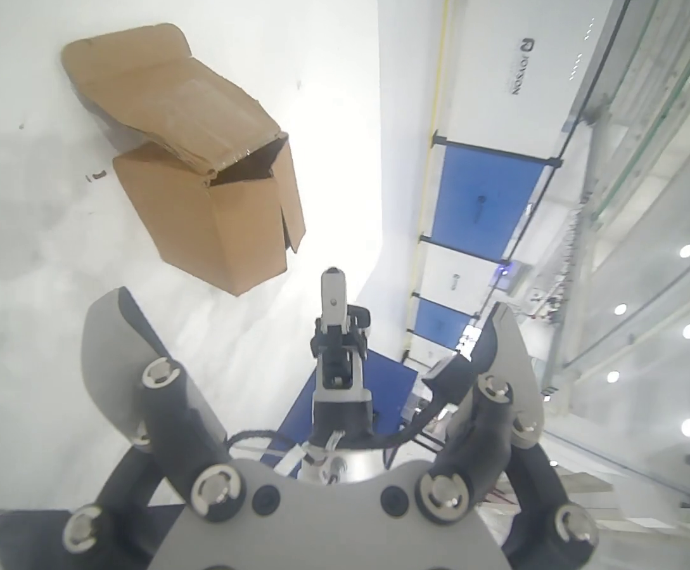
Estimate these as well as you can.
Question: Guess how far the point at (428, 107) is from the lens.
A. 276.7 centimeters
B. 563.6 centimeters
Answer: A

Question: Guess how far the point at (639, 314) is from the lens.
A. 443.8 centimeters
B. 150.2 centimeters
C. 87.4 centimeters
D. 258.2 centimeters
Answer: A

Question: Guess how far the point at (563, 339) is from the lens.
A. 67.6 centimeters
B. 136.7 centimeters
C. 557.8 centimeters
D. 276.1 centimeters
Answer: C

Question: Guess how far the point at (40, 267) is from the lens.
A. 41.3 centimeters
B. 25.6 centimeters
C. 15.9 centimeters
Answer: C

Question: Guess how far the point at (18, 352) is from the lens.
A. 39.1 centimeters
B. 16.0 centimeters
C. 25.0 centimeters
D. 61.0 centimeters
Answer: B

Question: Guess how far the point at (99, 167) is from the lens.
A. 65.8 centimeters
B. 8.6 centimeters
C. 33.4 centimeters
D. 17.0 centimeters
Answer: D

